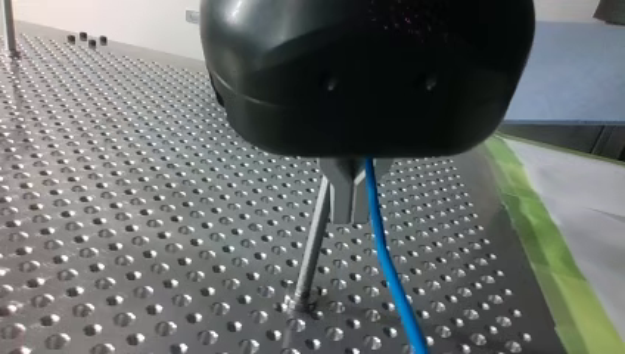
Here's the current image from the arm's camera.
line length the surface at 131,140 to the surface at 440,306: 0.28 m
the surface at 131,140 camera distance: 0.38 m
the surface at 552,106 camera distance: 0.67 m
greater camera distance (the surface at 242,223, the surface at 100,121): The surface at 100,121
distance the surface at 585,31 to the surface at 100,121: 0.96 m
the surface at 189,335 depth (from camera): 0.21 m
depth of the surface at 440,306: 0.27 m
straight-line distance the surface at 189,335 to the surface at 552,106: 0.64 m
